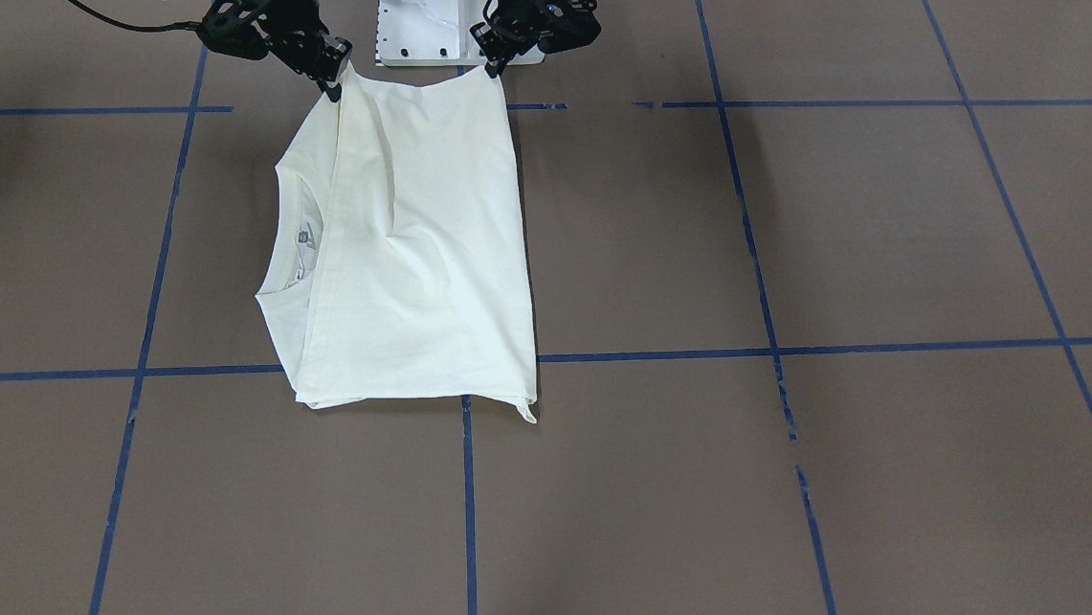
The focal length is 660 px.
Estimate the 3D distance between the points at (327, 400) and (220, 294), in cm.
21.0
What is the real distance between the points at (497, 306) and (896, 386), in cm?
52.2
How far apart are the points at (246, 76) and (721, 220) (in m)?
0.74
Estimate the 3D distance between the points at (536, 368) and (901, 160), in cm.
65.5
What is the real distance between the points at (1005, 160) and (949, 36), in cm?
25.2
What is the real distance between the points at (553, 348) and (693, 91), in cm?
47.8
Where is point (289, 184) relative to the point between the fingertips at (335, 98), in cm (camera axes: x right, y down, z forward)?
-5.8, 11.7, -1.0
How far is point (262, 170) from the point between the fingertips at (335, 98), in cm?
15.4
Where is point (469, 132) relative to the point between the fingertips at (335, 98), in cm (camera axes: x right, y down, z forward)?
17.4, 2.9, 7.8
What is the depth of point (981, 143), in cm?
101.6
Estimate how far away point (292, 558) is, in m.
0.73
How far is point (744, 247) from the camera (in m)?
0.92
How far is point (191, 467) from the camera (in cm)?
76.6
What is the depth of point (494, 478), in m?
0.78
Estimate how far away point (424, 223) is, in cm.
89.5
